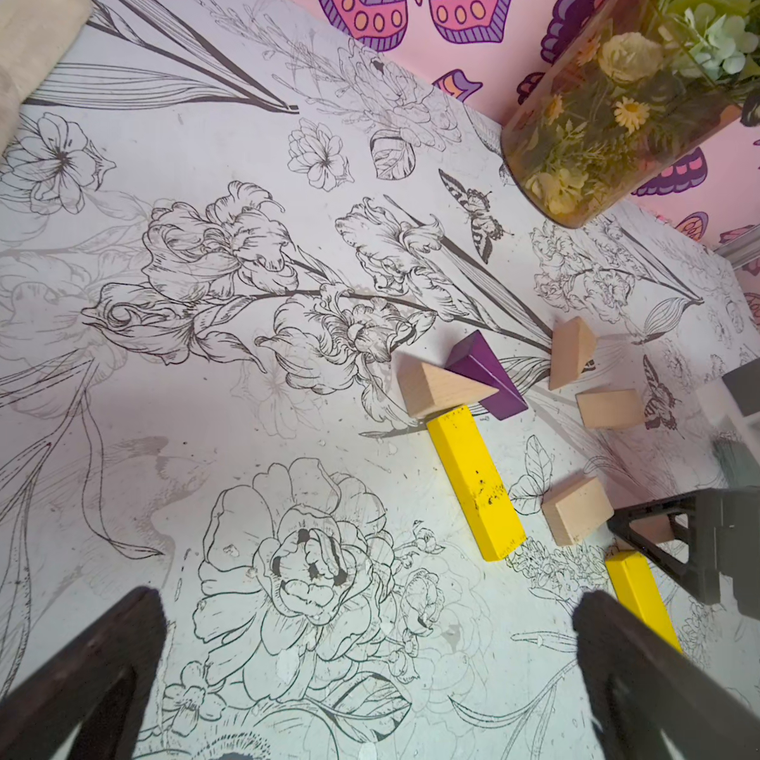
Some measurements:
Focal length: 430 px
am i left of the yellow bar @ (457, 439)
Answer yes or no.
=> Yes
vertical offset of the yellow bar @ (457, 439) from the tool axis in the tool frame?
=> 3 inches down
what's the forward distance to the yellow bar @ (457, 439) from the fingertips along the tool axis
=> 7 inches
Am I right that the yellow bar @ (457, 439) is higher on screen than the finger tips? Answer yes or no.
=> Yes
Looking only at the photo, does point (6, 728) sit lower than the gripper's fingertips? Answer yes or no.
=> Yes
